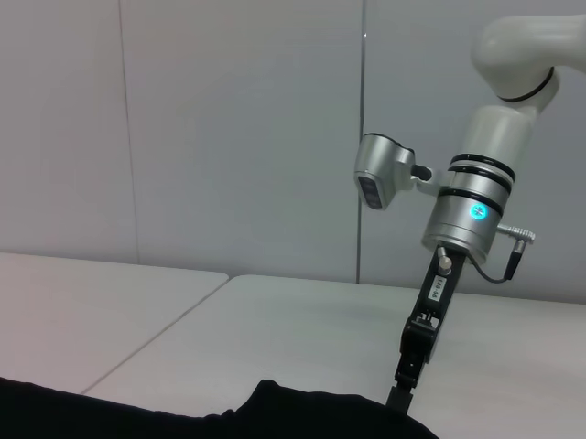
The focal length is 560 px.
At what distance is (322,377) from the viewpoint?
557 millimetres

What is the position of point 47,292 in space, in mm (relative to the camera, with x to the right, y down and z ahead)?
(-336, 98, 789)

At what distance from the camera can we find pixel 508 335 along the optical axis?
2.142 feet

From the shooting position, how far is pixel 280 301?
76.1 centimetres

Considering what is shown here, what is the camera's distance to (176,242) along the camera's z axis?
0.904 meters

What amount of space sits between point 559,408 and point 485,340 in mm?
141

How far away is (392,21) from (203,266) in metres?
0.462

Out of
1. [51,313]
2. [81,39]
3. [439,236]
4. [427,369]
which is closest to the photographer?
[439,236]

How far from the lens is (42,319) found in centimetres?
69.4

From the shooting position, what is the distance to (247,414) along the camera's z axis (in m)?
0.480

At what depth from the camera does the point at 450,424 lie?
477 millimetres

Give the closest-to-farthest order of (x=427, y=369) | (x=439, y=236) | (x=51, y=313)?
1. (x=439, y=236)
2. (x=427, y=369)
3. (x=51, y=313)

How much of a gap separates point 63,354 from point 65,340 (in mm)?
36

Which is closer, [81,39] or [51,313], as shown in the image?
[51,313]

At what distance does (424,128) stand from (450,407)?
1.272 ft

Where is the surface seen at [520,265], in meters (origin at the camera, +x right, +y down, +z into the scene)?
(0.318, 0.058, 0.765)

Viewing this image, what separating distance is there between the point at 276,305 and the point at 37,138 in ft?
1.650

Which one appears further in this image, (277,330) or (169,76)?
(169,76)

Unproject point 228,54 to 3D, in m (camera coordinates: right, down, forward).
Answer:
(-0.084, -0.243, 0.807)

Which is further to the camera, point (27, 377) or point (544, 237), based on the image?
point (544, 237)

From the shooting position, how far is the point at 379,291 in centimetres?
79.6

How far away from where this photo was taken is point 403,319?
70.1 cm

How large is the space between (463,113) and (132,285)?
52.0cm
